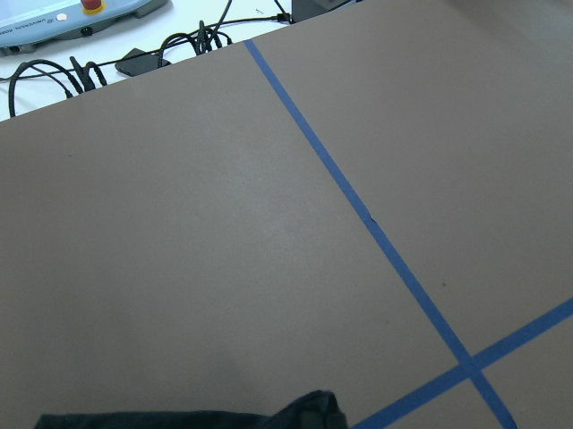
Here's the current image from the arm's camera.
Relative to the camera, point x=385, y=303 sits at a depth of 310 millimetres.
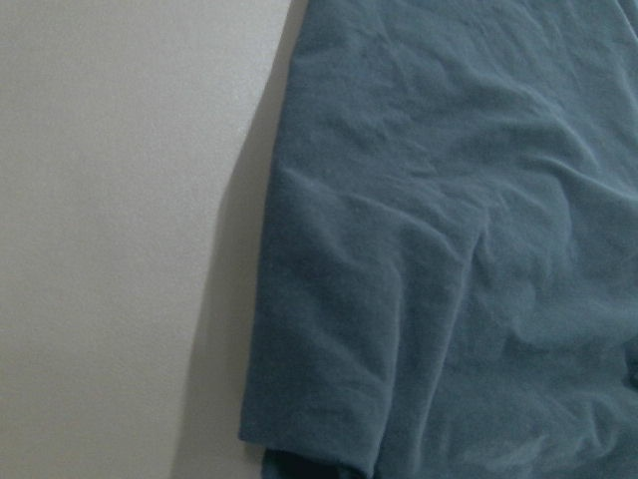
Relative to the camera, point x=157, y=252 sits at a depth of 154 millimetres.
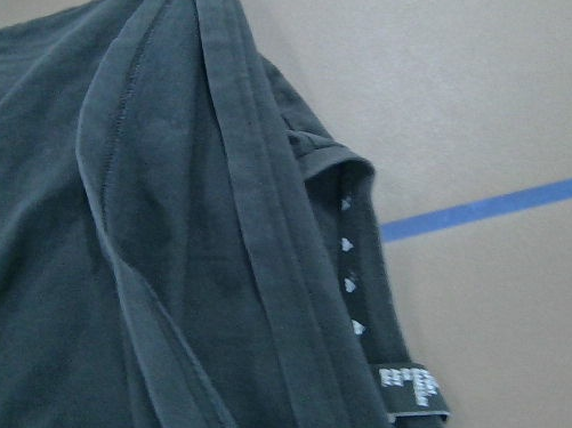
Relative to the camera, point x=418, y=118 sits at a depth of 287 millimetres.
